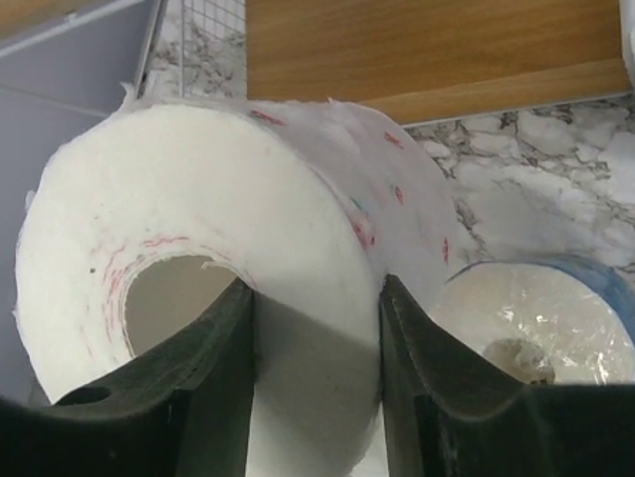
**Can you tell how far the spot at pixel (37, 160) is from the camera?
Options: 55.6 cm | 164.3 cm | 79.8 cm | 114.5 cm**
55.6 cm

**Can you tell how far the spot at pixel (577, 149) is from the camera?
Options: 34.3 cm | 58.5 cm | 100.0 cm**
34.3 cm

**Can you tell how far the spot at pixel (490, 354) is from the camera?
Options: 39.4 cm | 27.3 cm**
27.3 cm

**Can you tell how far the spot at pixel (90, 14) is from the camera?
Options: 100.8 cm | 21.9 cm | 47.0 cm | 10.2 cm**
21.9 cm

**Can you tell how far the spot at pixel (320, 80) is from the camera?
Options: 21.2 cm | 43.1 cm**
43.1 cm

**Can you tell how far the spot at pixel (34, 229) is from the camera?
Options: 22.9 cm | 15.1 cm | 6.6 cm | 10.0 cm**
15.1 cm

